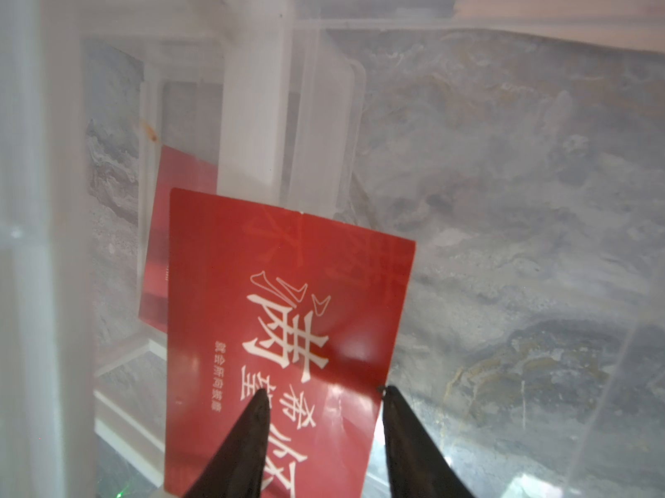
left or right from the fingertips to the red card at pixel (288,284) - Left
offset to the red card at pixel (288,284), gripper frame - Left 1.6 cm, up 3.1 cm, forward 2.2 cm
